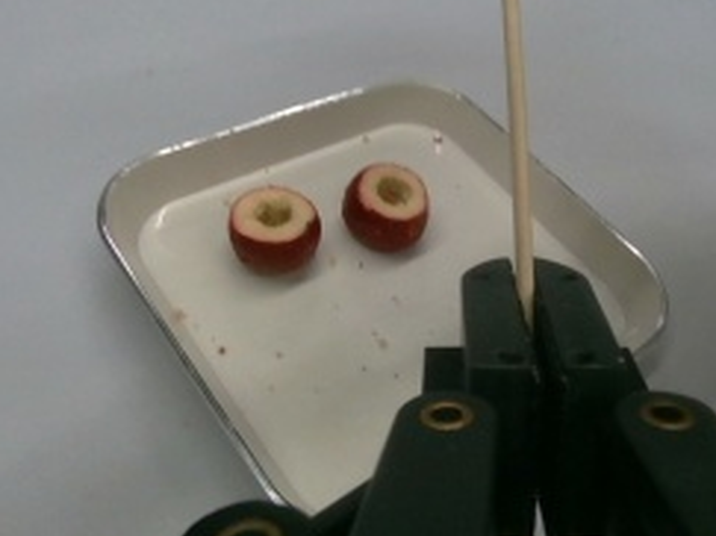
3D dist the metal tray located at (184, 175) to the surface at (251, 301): 0.06 meters.
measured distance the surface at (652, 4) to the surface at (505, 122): 0.18 meters.
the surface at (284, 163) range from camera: 0.25 meters.
